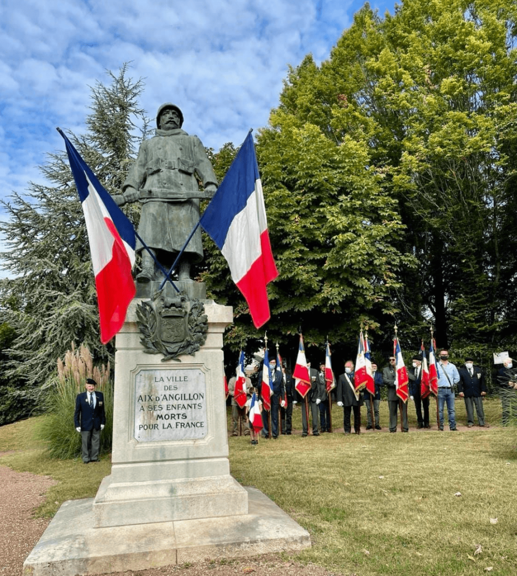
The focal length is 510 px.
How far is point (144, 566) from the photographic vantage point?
14.2 ft

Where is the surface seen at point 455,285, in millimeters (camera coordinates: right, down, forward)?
(9717, -145, 24984)

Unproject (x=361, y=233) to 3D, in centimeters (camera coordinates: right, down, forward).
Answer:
(387, -205, 1902)

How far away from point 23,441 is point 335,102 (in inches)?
757

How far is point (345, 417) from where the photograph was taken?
44.6 feet

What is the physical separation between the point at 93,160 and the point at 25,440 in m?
13.0

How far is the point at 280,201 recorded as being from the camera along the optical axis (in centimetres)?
1933

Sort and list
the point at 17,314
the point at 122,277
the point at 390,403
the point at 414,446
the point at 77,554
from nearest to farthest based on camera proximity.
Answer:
the point at 77,554 → the point at 122,277 → the point at 414,446 → the point at 390,403 → the point at 17,314

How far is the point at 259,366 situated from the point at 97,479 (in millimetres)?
8024

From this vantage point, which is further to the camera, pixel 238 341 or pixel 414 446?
pixel 238 341

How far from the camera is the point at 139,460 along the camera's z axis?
5.12m

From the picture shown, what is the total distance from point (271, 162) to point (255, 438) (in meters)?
11.7

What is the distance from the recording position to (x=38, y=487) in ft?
27.2

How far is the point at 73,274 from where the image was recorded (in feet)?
73.6

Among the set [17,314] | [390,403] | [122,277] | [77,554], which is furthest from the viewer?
[17,314]

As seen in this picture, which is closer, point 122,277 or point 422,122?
point 122,277

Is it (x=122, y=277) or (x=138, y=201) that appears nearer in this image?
(x=122, y=277)

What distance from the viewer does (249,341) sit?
21094 mm

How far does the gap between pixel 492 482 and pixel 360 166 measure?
15.5 metres

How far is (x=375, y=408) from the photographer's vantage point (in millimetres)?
15211

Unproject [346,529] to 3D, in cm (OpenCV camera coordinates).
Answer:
(87, 241, 505)

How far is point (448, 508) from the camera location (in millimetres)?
5664

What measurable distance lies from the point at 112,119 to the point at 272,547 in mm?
23069
